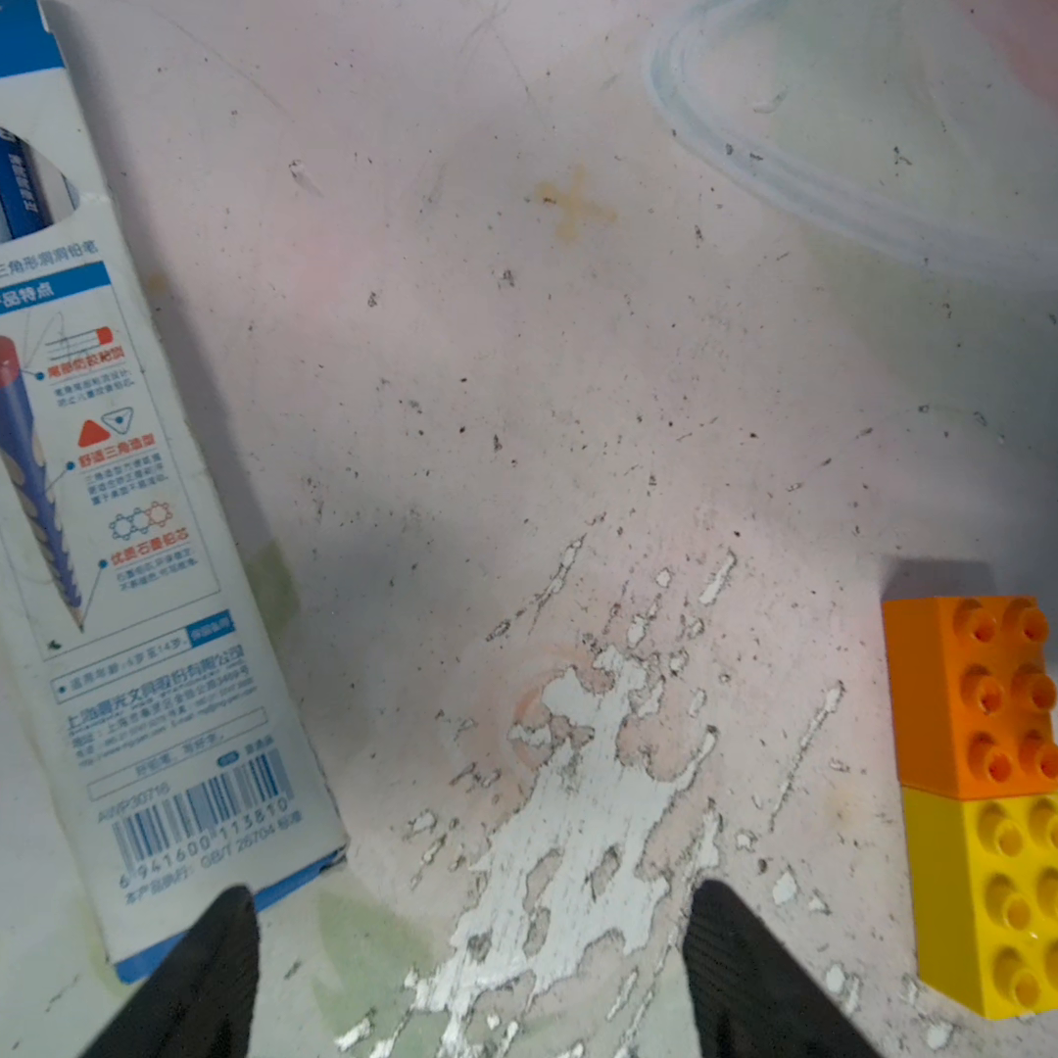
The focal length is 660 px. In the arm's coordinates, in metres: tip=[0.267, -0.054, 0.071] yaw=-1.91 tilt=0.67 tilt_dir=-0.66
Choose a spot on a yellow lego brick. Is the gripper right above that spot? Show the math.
Yellow lego brick: at (1000, 908)
Where the gripper would land: (410, 789)
Gap right in the image ≈ 0.142 m
Gap up in the image ≈ -0.029 m
Image right, in the arm's axes = (cos(yaw), sin(yaw)) = (cos(-1.91), sin(-1.91)) = (-0.333, -0.943)
Image up, in the arm's axes = (-sin(yaw), cos(yaw)) = (0.943, -0.333)
Move = gap right × image right + gap up × image up = 0.142 × (-0.333, -0.943) + (-0.029) × (0.943, -0.333) = (-0.075, -0.124) m
New position = tip + move = (0.267, -0.054) + (-0.075, -0.124) = (0.192, -0.178) m
Length of the move = √((-0.075)² + (-0.124)²) = 0.145 m
Lined up (within 0.02 m)? 0.145 ≥ 0.02, so no
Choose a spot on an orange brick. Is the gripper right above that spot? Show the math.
Orange brick: at (975, 692)
Where the gripper would land: (410, 789)
Gap right in the image ≈ 0.139 m
Gap up in the image ≈ 0.020 m
Image right, in the arm's axes = (cos(yaw), sin(yaw)) = (cos(-1.91), sin(-1.91)) = (-0.333, -0.943)
Image up, in the arm's axes = (-sin(yaw), cos(yaw)) = (0.943, -0.333)
Move = gap right × image right + gap up × image up = 0.139 × (-0.333, -0.943) + 0.020 × (0.943, -0.333) = (-0.027, -0.138) m
New position = tip + move = (0.267, -0.054) + (-0.027, -0.138) = (0.240, -0.192) m
Length of the move = √((-0.027)² + (-0.138)²) = 0.141 m
Lined up (within 0.02 m)? 0.141 ≥ 0.02, so no
